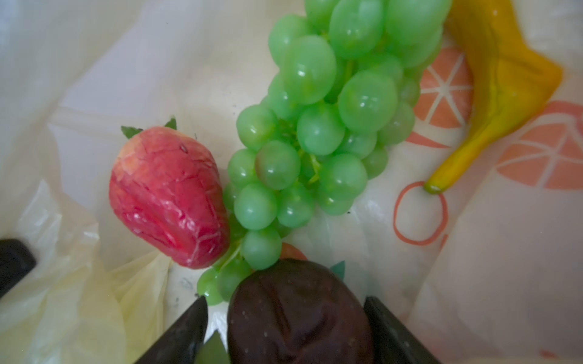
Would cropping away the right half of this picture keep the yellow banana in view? No
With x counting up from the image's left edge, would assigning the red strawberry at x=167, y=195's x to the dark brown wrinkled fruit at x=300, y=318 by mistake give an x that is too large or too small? Too small
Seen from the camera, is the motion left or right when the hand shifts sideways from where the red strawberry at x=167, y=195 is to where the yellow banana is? Right
